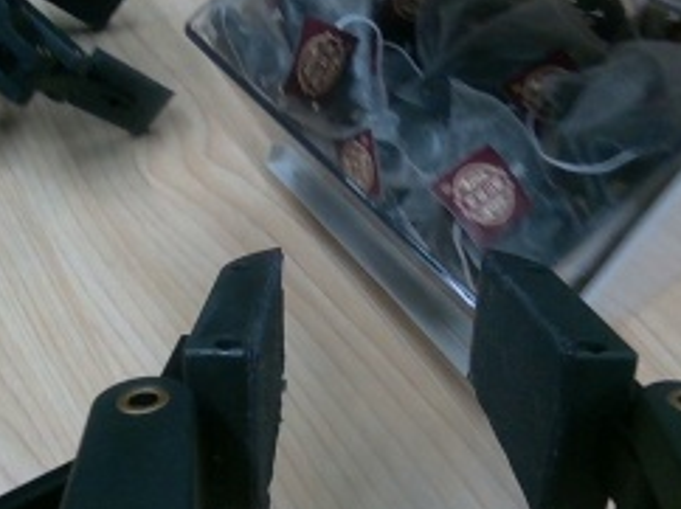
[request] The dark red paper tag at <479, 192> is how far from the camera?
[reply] 146 millimetres.
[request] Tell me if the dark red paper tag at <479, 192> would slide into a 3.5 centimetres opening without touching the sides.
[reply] Yep.
